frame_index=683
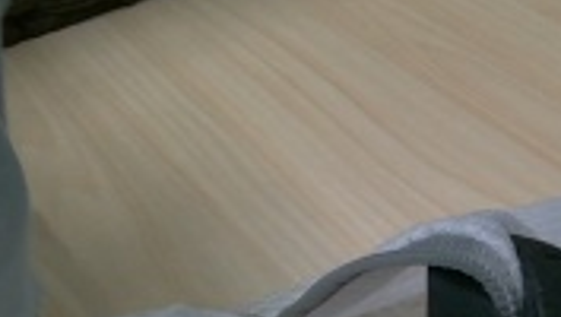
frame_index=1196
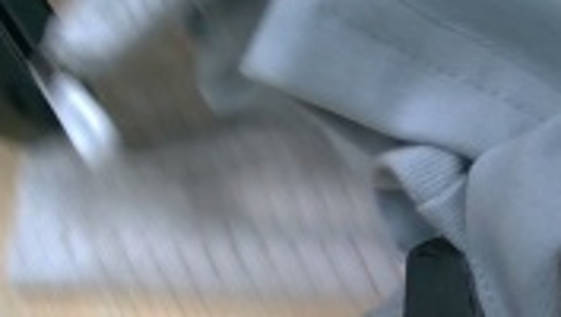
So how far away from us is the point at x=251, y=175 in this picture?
17.8 cm
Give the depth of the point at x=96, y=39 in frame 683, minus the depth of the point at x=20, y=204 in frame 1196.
17.4 cm
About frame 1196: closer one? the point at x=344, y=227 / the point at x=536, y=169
the point at x=536, y=169
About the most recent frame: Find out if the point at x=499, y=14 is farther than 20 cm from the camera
no
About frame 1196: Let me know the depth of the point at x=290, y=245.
16.6 cm
